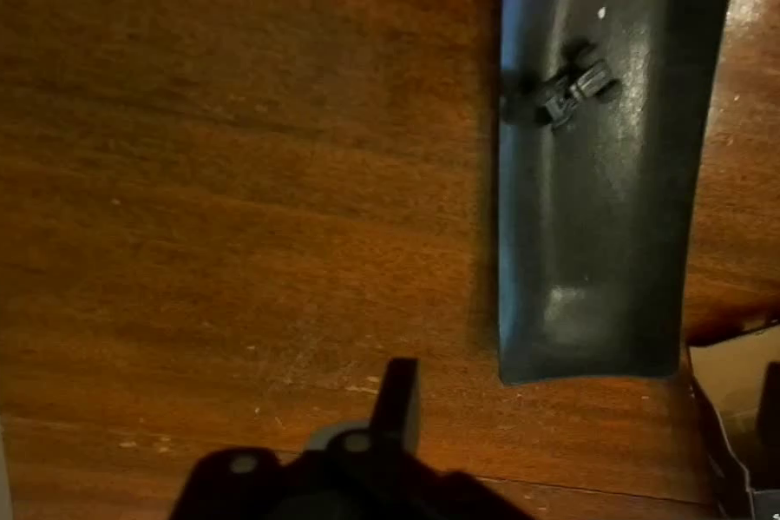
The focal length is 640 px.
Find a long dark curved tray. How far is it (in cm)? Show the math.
Location: (595, 176)
Endpoints: (499, 189), (693, 193)
Apparent size = √((693 − 499)² + (193 − 189)²) = 194 px
Actual size ≈ 10.0 cm
Depth = focal length × actual size ÷ apparent size = 640 × 10.0 ÷ 194 = 33.0 cm
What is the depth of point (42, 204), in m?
0.316
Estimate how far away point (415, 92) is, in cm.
30.4
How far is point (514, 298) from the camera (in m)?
0.335
